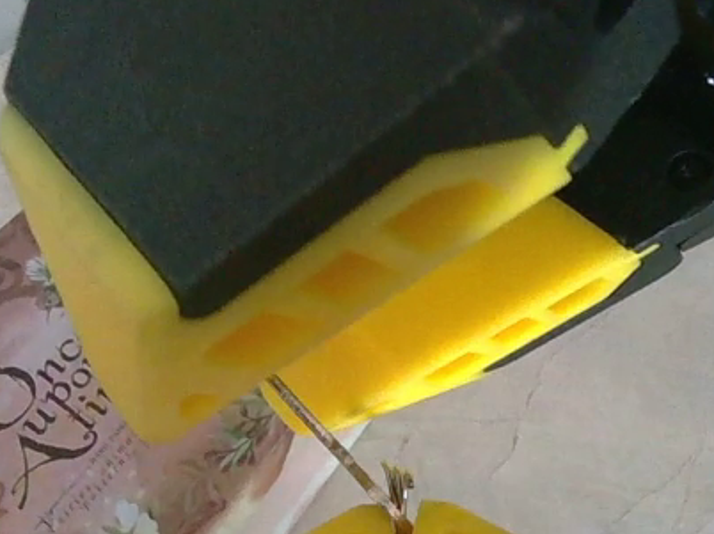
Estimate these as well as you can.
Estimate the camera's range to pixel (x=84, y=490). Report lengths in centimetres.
26.3

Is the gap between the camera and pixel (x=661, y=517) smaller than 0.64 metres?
Yes

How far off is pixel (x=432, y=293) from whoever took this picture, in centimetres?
11.0

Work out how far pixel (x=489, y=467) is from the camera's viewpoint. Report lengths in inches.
13.1

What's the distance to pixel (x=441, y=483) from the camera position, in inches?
13.0

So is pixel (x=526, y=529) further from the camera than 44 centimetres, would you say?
No

